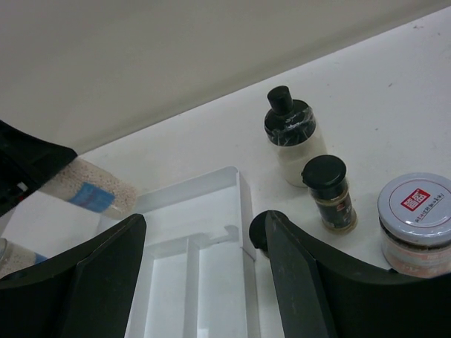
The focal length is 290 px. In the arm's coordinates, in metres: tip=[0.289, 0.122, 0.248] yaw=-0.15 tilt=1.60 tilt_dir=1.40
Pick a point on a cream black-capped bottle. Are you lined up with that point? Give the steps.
Cream black-capped bottle: at (291, 142)
Spot straight below the gripper: (313, 329)
Gap right in the picture ≈ 0.039 m (measured parallel to the ground, though from here the point appears left of the landing spot)
Gap up in the picture ≈ 0.173 m
Picture right, in the arm's axes = (cos(yaw), sin(yaw)) = (cos(-0.15), sin(-0.15)) = (0.989, -0.149)
Picture up, in the arm's axes = (-sin(yaw), cos(yaw)) = (0.149, 0.989)
Move = gap right × picture right + gap up × picture up = 0.039 × (0.989, -0.149) + 0.173 × (0.149, 0.989) = (0.064, 0.165) m
Target = tip + move = (0.289, 0.122) + (0.064, 0.165) = (0.353, 0.287) m
Length of the move = √(0.064² + 0.165²) = 0.177 m
Lined up (within 0.02 m)? 0.177 ≥ 0.02, so no
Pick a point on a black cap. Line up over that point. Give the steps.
Black cap: at (259, 229)
Spot straight below the gripper: (313, 329)
Gap right in the picture ≈ -0.010 m
Gap up in the picture ≈ 0.064 m
Picture right, in the arm's axes = (cos(yaw), sin(yaw)) = (cos(-0.15), sin(-0.15)) = (0.989, -0.149)
Picture up, in the arm's axes = (-sin(yaw), cos(yaw)) = (0.149, 0.989)
Move = gap right × picture right + gap up × picture up = -0.010 × (0.989, -0.149) + 0.064 × (0.149, 0.989) = (0.000, 0.065) m
Target = tip + move = (0.289, 0.122) + (0.000, 0.065) = (0.289, 0.187) m
Length of the move = √(0.000² + 0.065²) = 0.065 m
Lined up to begin with (within 0.02 m)? 0.065 ≥ 0.02, so no
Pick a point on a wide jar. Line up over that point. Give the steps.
Wide jar: at (414, 223)
Spot straight below the gripper: (313, 329)
Gap right in the picture ≈ 0.110 m
Gap up in the picture ≈ 0.040 m
Picture right, in the arm's axes = (cos(yaw), sin(yaw)) = (cos(-0.15), sin(-0.15)) = (0.989, -0.149)
Picture up, in the arm's axes = (-sin(yaw), cos(yaw)) = (0.149, 0.989)
Move = gap right × picture right + gap up × picture up = 0.110 × (0.989, -0.149) + 0.040 × (0.149, 0.989) = (0.115, 0.023) m
Target = tip + move = (0.289, 0.122) + (0.115, 0.023) = (0.404, 0.145) m
Length of the move = √(0.115² + 0.023²) = 0.117 m
Lined up to begin with (within 0.02 m)? 0.117 ≥ 0.02, so no
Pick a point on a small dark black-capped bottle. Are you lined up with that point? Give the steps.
Small dark black-capped bottle: at (331, 193)
Spot straight below the gripper: (313, 329)
Gap right in the picture ≈ 0.061 m
Gap up in the picture ≈ 0.092 m
Picture right, in the arm's axes = (cos(yaw), sin(yaw)) = (cos(-0.15), sin(-0.15)) = (0.989, -0.149)
Picture up, in the arm's axes = (-sin(yaw), cos(yaw)) = (0.149, 0.989)
Move = gap right × picture right + gap up × picture up = 0.061 × (0.989, -0.149) + 0.092 × (0.149, 0.989) = (0.074, 0.082) m
Target = tip + move = (0.289, 0.122) + (0.074, 0.082) = (0.363, 0.204) m
Length of the move = √(0.074² + 0.082²) = 0.110 m
Lined up (within 0.02 m)? 0.110 ≥ 0.02, so no
